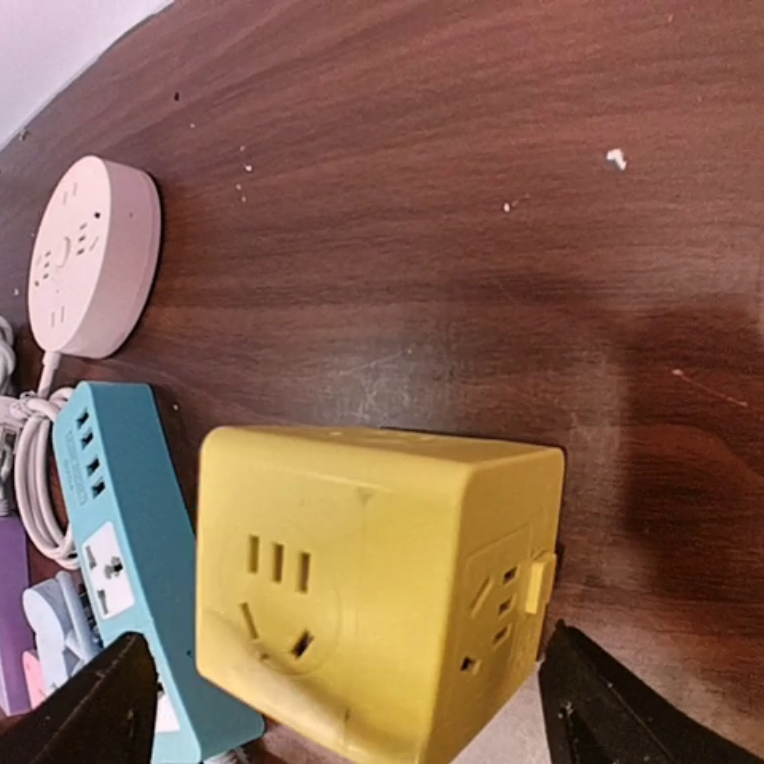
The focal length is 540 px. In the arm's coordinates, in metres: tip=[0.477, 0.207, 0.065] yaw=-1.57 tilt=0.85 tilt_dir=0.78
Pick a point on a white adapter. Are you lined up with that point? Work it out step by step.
White adapter: at (97, 239)
Where the gripper would land if lowered straight down: (349, 667)
Error right in the image ~ -0.148 m
Error up in the image ~ 0.134 m
Image right, in the arm's axes = (cos(yaw), sin(yaw)) = (cos(-1.57), sin(-1.57)) = (0.001, -1.000)
Image up, in the arm's axes = (-sin(yaw), cos(yaw)) = (1.000, 0.001)
Move = error right * image right + error up * image up = -0.148 * (0.001, -1.000) + 0.134 * (1.000, 0.001) = (0.134, 0.148) m
Target = tip + move = (0.477, 0.207) + (0.134, 0.148) = (0.611, 0.355) m
Length of the move = sqrt(0.134**2 + 0.148**2) = 0.200 m
Lined up (within 0.02 m)? 0.200 >= 0.02, so no
